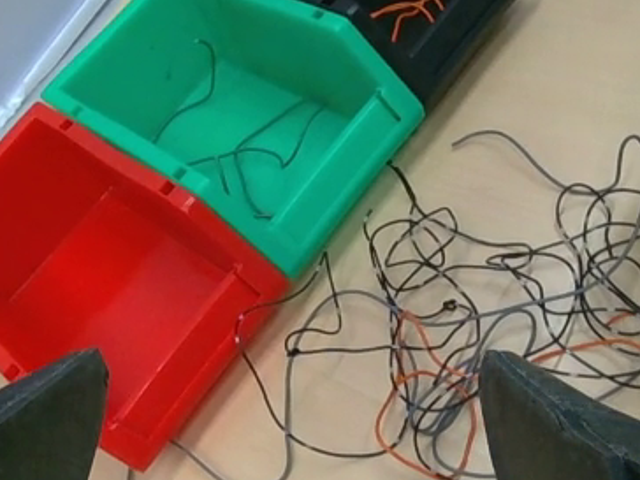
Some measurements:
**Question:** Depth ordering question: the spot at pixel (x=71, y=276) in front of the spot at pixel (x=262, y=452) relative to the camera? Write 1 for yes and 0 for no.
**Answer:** 0

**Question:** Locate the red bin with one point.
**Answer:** (x=94, y=269)

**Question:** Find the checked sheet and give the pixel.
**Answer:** no checked sheet in this image

